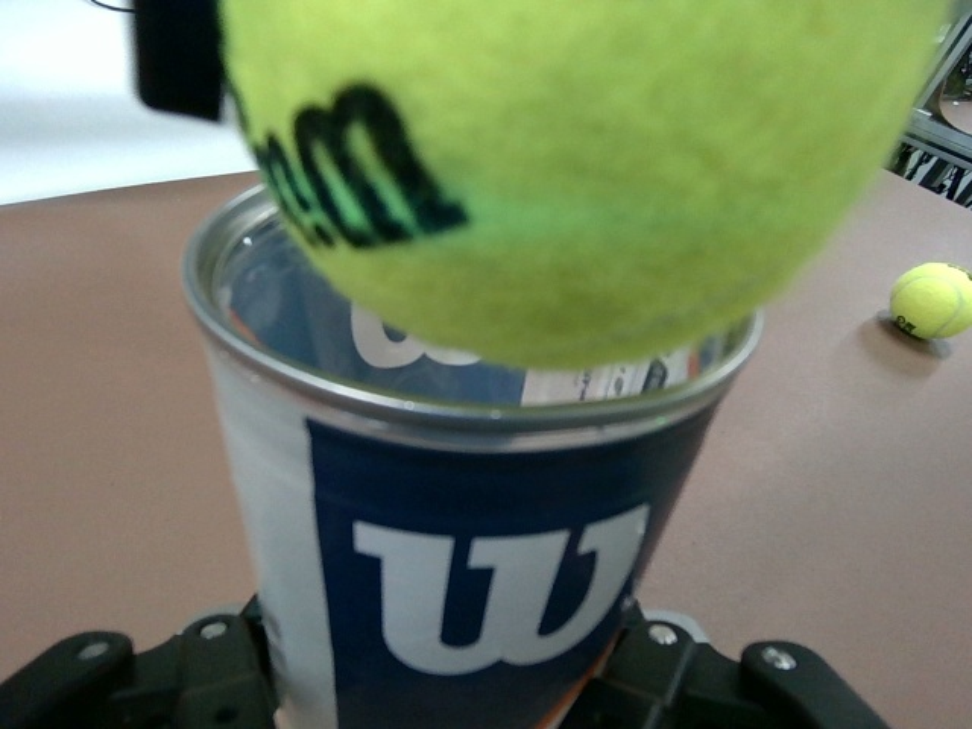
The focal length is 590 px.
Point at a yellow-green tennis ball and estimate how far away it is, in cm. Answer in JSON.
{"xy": [544, 183], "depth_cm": 5.6}
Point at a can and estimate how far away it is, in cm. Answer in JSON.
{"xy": [457, 515], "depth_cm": 7.0}
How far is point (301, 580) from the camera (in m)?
0.085
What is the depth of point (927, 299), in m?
0.504
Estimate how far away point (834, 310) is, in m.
0.542
